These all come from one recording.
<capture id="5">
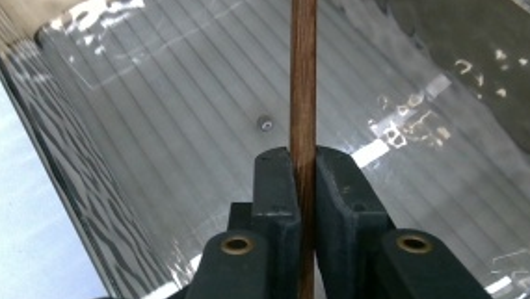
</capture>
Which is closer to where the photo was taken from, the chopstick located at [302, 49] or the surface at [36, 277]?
The chopstick located at [302, 49].
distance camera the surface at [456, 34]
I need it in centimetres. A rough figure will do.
16 cm.
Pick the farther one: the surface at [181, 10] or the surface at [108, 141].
The surface at [181, 10].
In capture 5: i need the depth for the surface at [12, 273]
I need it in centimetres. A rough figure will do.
18 cm.
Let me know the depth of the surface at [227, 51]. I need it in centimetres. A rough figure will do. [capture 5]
22 cm.
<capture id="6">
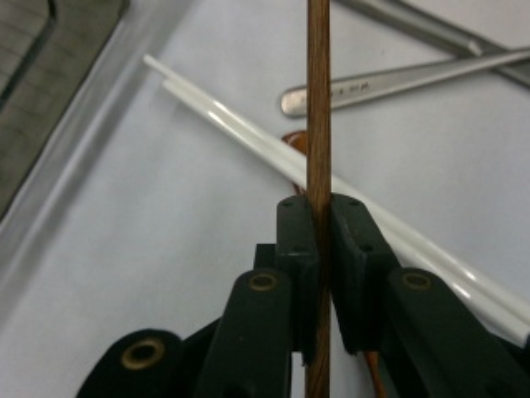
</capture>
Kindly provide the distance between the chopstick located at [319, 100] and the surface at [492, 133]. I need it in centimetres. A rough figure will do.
11 cm.
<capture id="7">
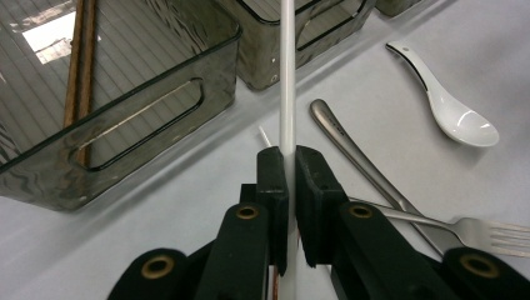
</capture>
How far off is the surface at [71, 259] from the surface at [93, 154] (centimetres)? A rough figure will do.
7 cm.
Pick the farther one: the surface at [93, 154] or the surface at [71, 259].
The surface at [93, 154].
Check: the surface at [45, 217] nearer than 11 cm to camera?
No.
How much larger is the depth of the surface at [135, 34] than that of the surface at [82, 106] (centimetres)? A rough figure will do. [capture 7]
4 cm.
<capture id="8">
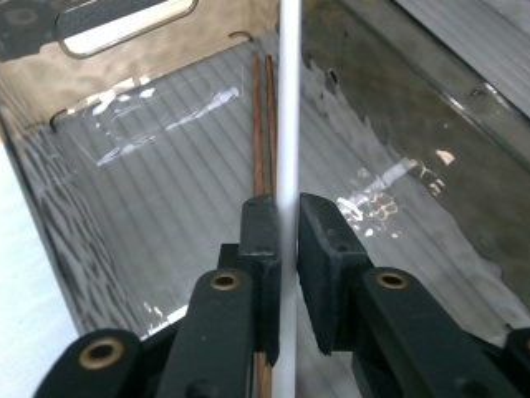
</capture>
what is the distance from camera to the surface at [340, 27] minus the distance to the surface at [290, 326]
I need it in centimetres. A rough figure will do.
8 cm.
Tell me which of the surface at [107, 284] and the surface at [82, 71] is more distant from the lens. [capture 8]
The surface at [82, 71].
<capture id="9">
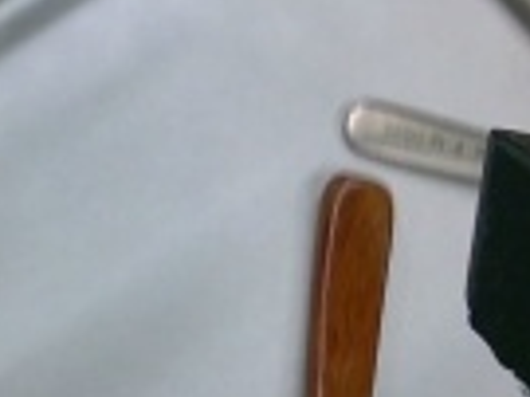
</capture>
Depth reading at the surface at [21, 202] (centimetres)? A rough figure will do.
18 cm.
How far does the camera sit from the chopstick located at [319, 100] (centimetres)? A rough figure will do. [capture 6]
9 cm.
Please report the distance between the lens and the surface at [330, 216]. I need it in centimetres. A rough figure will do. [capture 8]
9 cm.
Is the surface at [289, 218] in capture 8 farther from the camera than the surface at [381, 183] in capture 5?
No.
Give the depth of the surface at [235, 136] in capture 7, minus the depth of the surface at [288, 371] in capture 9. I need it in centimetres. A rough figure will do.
3 cm.
